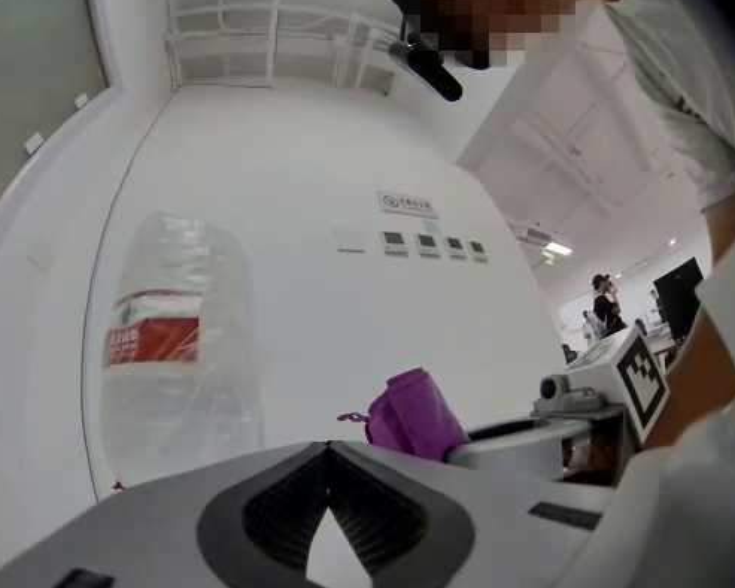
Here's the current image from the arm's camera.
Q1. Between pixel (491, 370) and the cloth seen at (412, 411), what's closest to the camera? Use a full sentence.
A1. Between pixel (491, 370) and the cloth seen at (412, 411), the one more in the foreground is the cloth seen at (412, 411).

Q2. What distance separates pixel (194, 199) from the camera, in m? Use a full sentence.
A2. From the viewpoint of this photo, pixel (194, 199) is 0.60 m away.

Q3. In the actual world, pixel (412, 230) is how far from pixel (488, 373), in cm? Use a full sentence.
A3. The actual distance between pixel (412, 230) and pixel (488, 373) is close to 56 cm.

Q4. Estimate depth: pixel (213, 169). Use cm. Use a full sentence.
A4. From the viewpoint of this photo, pixel (213, 169) is 70 cm away.

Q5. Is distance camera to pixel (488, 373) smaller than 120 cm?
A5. Yes

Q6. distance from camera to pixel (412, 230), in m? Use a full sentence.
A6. The camera is separated from pixel (412, 230) by 0.85 m.

